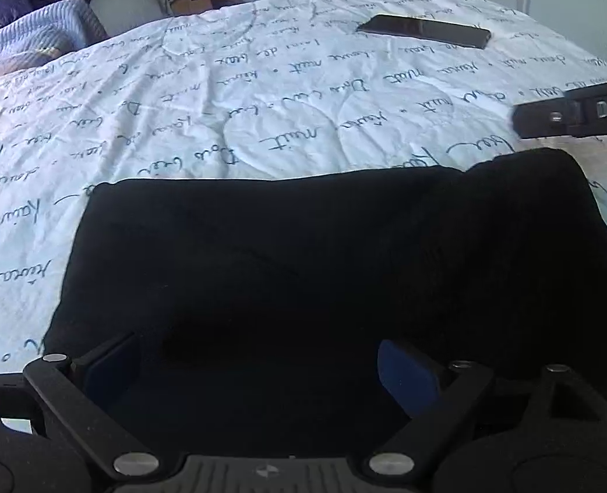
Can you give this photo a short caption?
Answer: Folded black cloth on a script-print bedspread
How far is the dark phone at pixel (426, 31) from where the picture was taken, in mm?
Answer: 472
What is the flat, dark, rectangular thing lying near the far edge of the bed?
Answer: It looks like a smartphone.
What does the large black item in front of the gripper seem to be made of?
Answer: It seems to be made of soft fabric.
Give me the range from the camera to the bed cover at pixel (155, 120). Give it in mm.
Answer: 365
